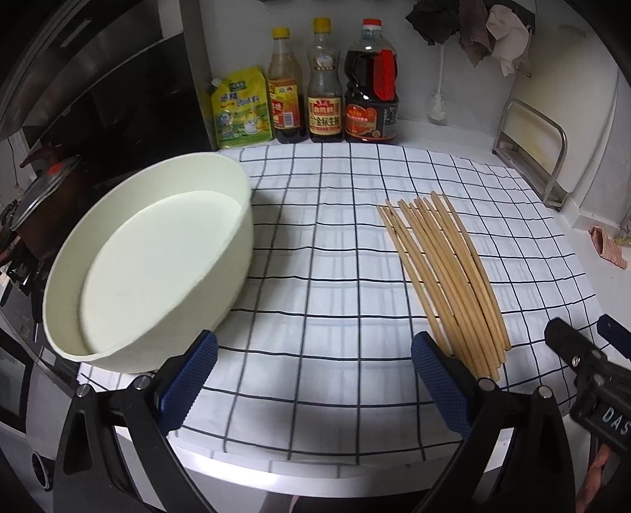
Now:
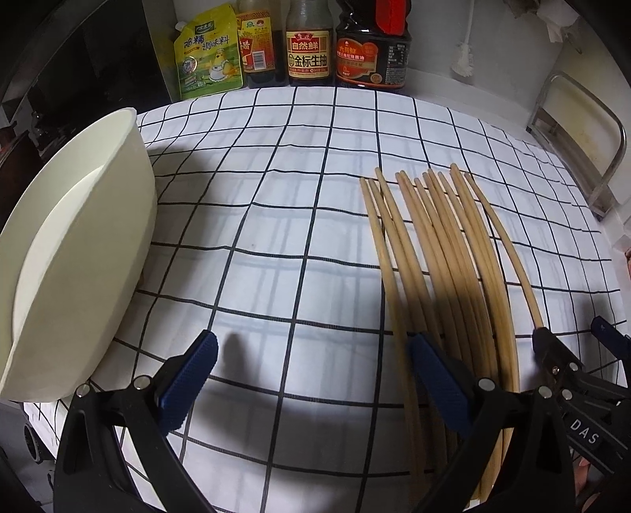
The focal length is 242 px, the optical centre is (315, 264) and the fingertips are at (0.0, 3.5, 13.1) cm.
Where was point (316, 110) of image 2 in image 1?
[339, 161]
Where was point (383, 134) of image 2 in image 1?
[386, 176]
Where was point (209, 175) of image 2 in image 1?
[278, 206]
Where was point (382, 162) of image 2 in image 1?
[388, 195]
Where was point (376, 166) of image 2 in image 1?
[385, 198]
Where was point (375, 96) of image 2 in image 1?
[377, 148]
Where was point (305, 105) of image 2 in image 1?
[331, 158]
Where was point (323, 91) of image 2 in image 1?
[341, 147]
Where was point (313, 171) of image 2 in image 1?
[348, 203]
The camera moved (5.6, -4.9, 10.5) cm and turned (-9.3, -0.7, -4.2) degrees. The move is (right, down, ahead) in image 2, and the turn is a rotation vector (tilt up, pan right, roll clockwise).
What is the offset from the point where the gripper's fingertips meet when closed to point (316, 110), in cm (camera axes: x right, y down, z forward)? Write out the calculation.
Match in image 1: (339, 161)
Lens distortion: too large to triangulate
Depth ≈ 22.9 cm
Right of the camera ≈ 0.1 cm
Down from the camera ≈ -17.1 cm
From the fingertips = (right, down, depth) - fingertips = (0.1, -17.1, 22.9) - (0.0, 3.5, 13.1) = (0.1, -20.6, 9.8) cm
Between the fingers? no
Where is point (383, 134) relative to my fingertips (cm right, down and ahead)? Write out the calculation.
Match in image 1: (386, 176)
Lens distortion: noticeable, but triangulation still works here
Without the rotation = (386, 176) rotated by (9.3, 0.7, 4.2) degrees = (403, 134)
Disparity in x = 403 - 383 = 20 px
Pixels from centre = 403 - 315 = 88 px
Depth = (focal length · move right - pixels from centre · move ahead) / disparity = (242 · 5.6 - 88 · 10.5) / 20 = (1355.2 - 924) / 20 = 431.2 / 20 = 21.6 cm
Right of the camera ≈ 7.0 cm
Down from the camera ≈ -13.4 cm
From the fingertips = (right, down, depth) - fingertips = (7.0, -13.4, 21.6) - (0.0, 3.5, 13.1) = (7.0, -16.9, 8.5) cm
Between the fingers? no
